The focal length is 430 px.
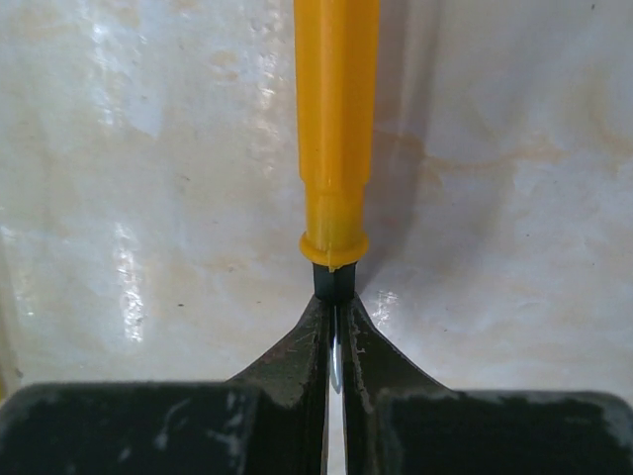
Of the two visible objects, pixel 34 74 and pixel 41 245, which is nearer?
pixel 34 74

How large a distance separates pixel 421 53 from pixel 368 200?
4.4 cm

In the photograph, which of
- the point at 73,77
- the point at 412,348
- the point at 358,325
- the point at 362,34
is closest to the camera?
the point at 362,34

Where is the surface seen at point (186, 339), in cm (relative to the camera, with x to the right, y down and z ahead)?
(-5.5, 4.4, 18.6)

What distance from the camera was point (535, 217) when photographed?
12.2 cm

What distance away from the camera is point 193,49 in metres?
0.118

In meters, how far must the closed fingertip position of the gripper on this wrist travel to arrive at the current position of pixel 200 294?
0.056

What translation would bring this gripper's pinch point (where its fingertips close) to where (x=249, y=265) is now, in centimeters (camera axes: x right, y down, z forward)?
(-3.1, -1.1, 0.7)

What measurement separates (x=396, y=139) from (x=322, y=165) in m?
0.029

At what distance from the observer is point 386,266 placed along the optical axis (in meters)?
0.143

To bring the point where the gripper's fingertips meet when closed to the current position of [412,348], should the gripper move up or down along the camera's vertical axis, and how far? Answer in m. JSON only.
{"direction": "down", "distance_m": 0.021}

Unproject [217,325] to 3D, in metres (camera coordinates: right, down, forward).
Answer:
(-0.040, 0.036, 0.177)

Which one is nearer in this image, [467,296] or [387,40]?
[387,40]

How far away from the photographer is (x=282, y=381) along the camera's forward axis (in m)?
0.074

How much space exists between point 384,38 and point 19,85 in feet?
0.363

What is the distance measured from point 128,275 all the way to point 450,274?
0.122m

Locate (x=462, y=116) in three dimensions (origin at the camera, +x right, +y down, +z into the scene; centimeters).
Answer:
(3.9, -3.2, 11.1)

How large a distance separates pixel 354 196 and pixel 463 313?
2.70 inches

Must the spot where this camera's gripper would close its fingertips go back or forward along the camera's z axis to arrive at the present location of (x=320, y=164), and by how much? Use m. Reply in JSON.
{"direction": "back", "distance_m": 0.047}

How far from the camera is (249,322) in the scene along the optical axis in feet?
0.563

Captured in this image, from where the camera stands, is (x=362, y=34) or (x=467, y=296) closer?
(x=362, y=34)

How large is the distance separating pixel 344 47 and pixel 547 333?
120 millimetres

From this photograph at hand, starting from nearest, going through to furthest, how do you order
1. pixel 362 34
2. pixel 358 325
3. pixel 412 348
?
1. pixel 362 34
2. pixel 358 325
3. pixel 412 348

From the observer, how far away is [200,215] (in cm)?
14.8

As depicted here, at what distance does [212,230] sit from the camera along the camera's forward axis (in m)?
0.150

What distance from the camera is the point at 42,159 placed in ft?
0.490

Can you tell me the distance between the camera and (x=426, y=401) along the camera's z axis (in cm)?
3.3
